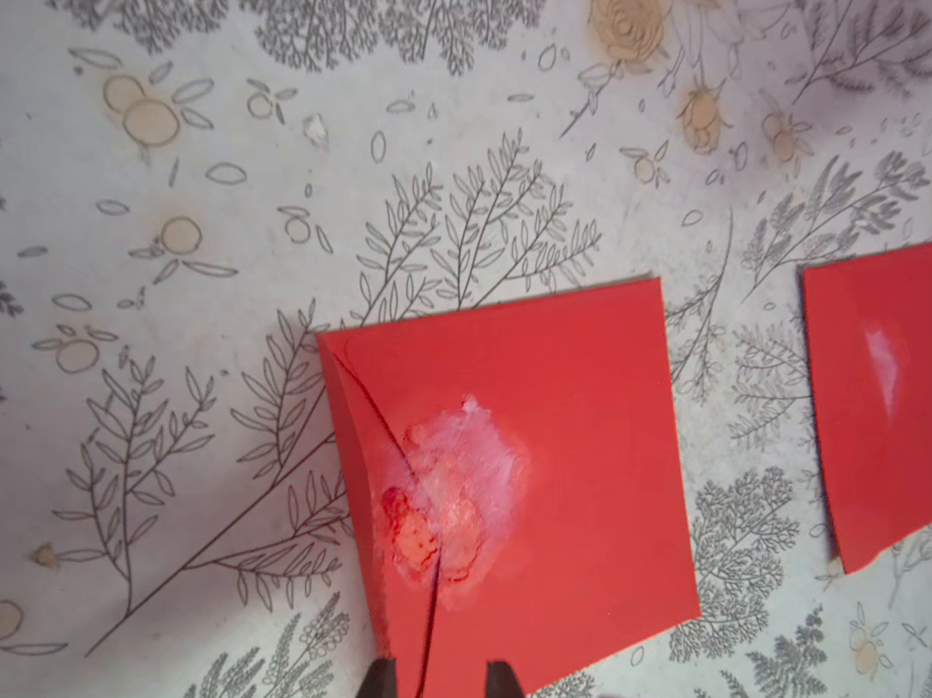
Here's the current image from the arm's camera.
Operator: The red envelope at [500, 411] sits on which side of the fingers, left or right?
Robot: Right!
Operator: If I'm looking through this camera, how far away is the red envelope at [500, 411], in meters?
Robot: It's about 0.136 metres away.
Operator: Vertically, in the tool's frame, how far is it from the tool tip's line to the red envelope at [500, 411], in meters?
Robot: Moving 0.022 metres up aligns it.
